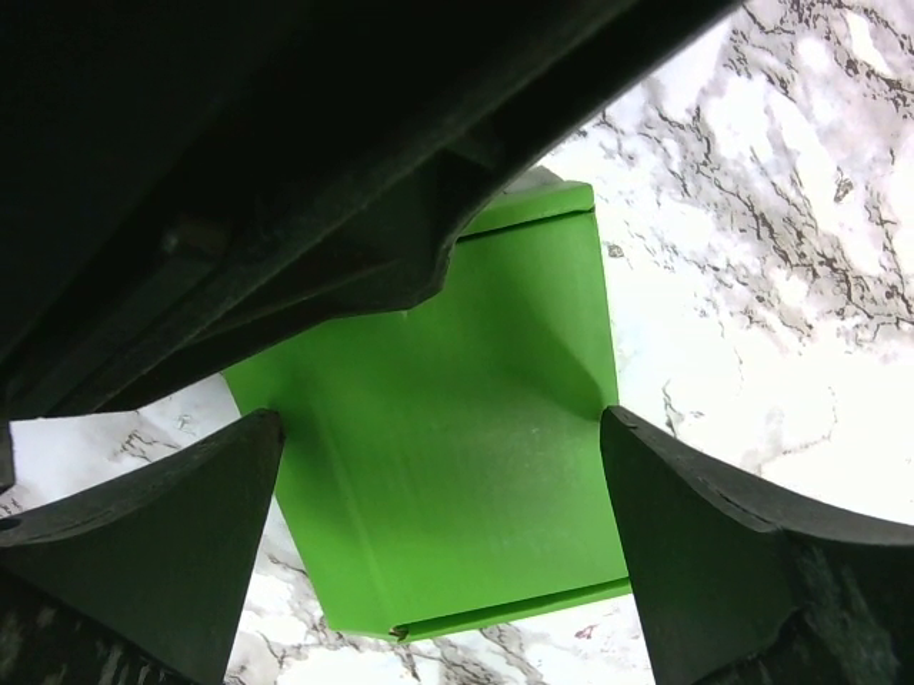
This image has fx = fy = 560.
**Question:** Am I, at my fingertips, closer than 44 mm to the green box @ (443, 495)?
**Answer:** yes

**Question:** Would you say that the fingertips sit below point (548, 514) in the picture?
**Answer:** no

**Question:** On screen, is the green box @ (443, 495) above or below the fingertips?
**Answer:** below

